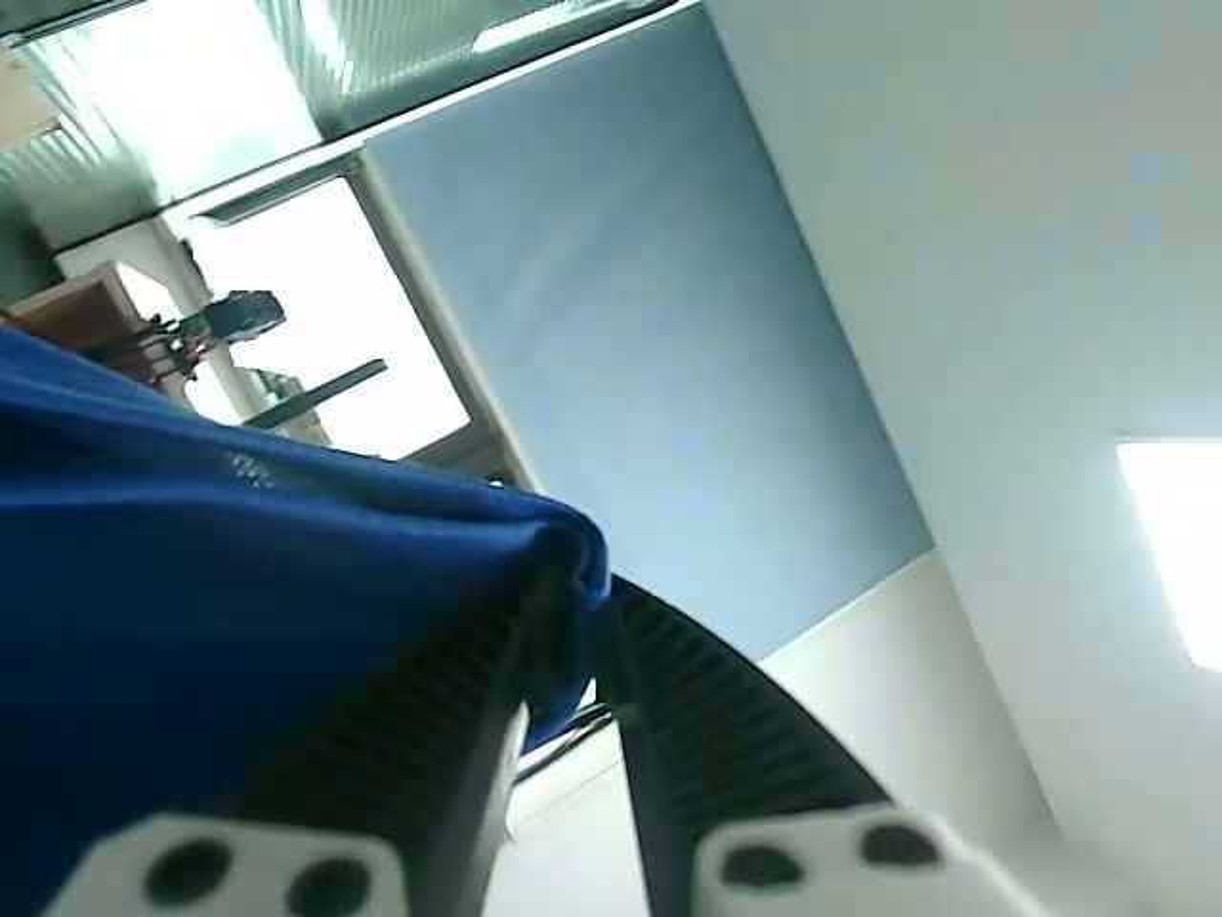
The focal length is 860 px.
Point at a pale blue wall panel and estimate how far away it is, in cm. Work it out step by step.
Pixel: (648, 325)
Edges: (531, 75), (780, 646)
Size in pixels = sqrt((780 - 531)^2 + (646 - 75)^2) = 623 px
Actual size ≈ 185.3 cm
Depth = focal length * actual size / size in pixels = 860 * 185.3 / 623 = 255.8 cm
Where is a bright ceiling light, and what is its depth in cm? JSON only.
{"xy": [1173, 547], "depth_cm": 173.4}
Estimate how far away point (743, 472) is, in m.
2.628
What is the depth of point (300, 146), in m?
2.513
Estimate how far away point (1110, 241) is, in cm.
159.9
